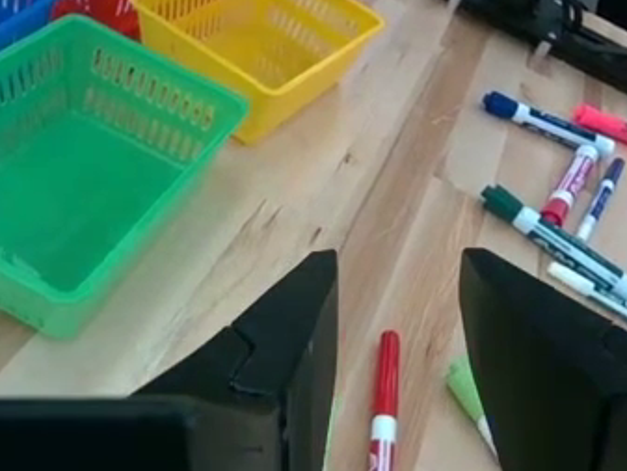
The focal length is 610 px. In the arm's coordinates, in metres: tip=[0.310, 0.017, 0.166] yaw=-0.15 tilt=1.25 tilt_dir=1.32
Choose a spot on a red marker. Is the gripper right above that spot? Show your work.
Red marker: at (384, 412)
Spot straight below the gripper: below the picture
Gap right in the picture ≈ 0.058 m
Gap up in the picture ≈ 0.073 m
Picture right, in the arm's axes = (cos(yaw), sin(yaw)) = (cos(-0.15), sin(-0.15)) = (0.989, -0.149)
Picture up, in the arm's axes = (-sin(yaw), cos(yaw)) = (0.149, 0.989)
Move = gap right × picture right + gap up × picture up = 0.058 × (0.989, -0.149) + 0.073 × (0.149, 0.989) = (0.068, 0.064) m
New position = tip + move = (0.310, 0.017) + (0.068, 0.064) = (0.378, 0.081) m
Distance to move = √(0.068² + 0.064²) = 0.093 m
Lined up (within 0.02 m)? 0.093 ≥ 0.02, so no
